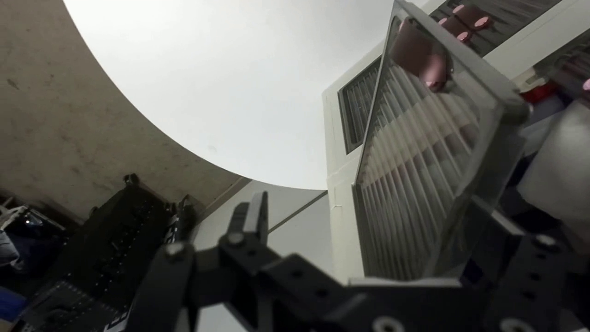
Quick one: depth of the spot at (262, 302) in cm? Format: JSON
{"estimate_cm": 9.7}

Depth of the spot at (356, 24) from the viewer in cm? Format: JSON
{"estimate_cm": 58.8}

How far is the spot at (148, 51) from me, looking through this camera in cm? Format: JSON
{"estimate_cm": 64.3}

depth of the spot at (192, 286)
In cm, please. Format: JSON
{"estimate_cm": 9.9}

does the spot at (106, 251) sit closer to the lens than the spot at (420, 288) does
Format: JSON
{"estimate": false}

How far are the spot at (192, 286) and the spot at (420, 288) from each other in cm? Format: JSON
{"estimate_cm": 6.5}

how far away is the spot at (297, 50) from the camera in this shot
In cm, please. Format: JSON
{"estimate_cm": 62.2}

